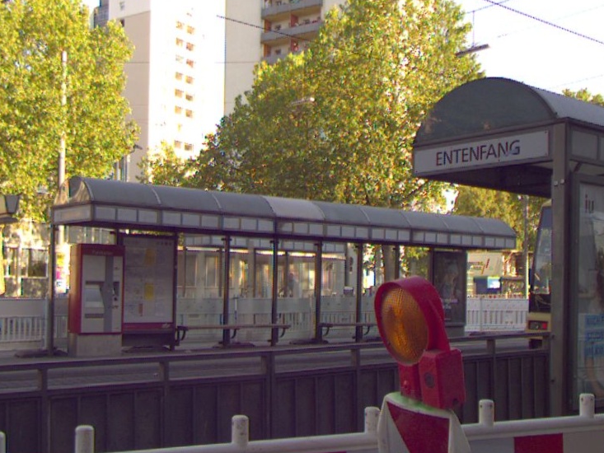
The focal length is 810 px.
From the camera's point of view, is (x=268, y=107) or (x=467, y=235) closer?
(x=467, y=235)

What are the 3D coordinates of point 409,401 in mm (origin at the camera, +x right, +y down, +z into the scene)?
(729, 1160, 5626)

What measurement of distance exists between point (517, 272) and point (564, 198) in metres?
7.35

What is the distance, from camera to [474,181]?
8.62 metres

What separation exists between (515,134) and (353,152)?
3835cm

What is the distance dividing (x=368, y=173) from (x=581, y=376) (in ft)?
122

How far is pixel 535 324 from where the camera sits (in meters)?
6.46

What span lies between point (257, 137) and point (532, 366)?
4569cm

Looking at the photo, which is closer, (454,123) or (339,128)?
(454,123)

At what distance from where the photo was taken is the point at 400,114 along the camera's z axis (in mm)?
43526

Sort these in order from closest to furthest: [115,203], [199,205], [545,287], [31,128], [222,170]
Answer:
[545,287] → [115,203] → [199,205] → [31,128] → [222,170]

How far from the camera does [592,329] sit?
706cm

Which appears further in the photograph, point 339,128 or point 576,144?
point 339,128

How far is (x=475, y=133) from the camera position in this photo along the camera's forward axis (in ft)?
24.3

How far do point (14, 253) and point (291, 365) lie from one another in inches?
1668

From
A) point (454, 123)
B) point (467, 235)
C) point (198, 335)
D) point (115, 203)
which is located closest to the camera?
point (454, 123)

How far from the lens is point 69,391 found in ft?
33.5

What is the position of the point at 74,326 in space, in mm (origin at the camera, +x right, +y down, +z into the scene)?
(-4033, 1694, 14033)

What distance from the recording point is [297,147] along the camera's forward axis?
5268 centimetres

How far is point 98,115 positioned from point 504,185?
32.2 m

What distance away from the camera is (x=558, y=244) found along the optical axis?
22.3ft

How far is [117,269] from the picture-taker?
1461 cm

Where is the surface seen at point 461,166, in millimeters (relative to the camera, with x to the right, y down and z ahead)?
(1525, -547, 8066)
